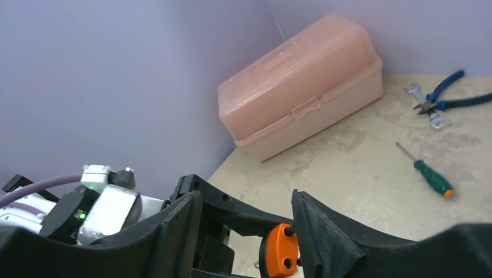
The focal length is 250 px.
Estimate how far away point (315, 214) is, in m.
0.094
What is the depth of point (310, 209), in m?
0.100
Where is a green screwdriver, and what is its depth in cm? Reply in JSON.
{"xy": [436, 180], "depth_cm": 44.7}
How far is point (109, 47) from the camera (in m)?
0.628
